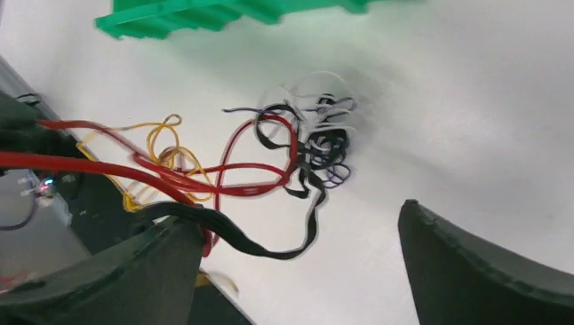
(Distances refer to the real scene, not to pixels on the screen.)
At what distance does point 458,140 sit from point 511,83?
0.054m

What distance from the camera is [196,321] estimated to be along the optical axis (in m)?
0.459

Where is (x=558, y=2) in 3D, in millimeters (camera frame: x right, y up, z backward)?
(184, 109, -249)

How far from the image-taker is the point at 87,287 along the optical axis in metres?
0.074

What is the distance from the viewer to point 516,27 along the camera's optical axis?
263 mm

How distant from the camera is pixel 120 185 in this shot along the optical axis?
52.5 centimetres

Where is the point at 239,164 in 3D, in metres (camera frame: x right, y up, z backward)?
(-0.049, -0.002, -0.408)

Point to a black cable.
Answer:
[258,248]

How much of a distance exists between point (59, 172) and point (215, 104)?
13.31 inches

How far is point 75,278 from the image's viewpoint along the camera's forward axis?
0.081 meters

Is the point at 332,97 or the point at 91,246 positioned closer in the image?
the point at 332,97

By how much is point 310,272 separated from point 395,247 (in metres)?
0.091

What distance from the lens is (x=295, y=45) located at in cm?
36.5

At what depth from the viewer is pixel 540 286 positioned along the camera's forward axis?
0.217ft

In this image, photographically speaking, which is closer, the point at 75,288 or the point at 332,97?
the point at 75,288

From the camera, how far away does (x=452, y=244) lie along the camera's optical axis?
9.6cm

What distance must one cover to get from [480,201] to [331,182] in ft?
0.411

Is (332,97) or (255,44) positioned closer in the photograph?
(332,97)
